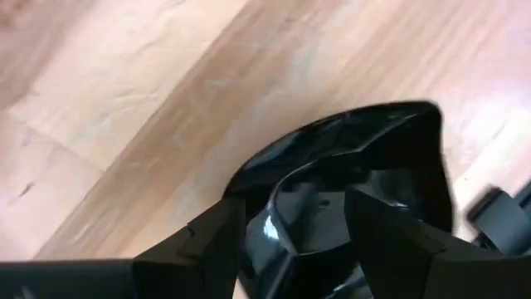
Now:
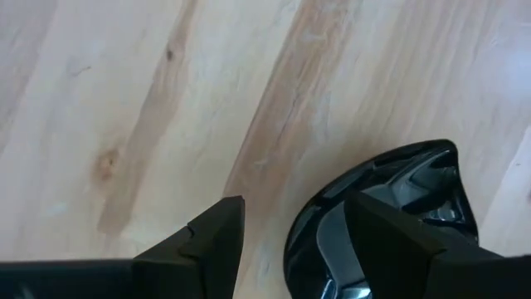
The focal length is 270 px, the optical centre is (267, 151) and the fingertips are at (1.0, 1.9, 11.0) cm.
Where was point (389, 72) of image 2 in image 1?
[391, 35]
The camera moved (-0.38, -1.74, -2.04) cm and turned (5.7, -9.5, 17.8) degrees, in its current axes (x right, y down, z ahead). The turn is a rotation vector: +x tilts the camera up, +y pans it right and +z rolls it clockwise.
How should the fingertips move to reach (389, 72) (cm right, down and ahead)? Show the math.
Match in image 1: (391, 35)
Lens distortion: small
Without the rotation = (391, 35) rotated by (-5.7, 9.5, -17.8) degrees = (401, 17)
Disparity in y = 17 - 72 = -55 px
Pixels from centre = 17 - 151 = -134 px
Depth = (focal length * move down - pixels from centre * move ahead) / disparity = (270 * (-1.74) - (-134) * (-2.04)) / (-55) = (-469.8 - 273.36) / (-55) = -743.16 / (-55) = 13.5 cm
Right of the camera = (x - centre x) * depth / focal length = (389 - 267) * 13.5 / 270 = 6.1 cm
Down from the camera = (y - centre y) * depth / focal length = (72 - 151) * 13.5 / 270 = -4.0 cm
Offset = (right, down, depth) - fingertips = (6.1, -4.0, 13.5) - (1.0, 1.9, 11.0) = (5.1, -5.9, 2.5) cm
Between the fingers? no
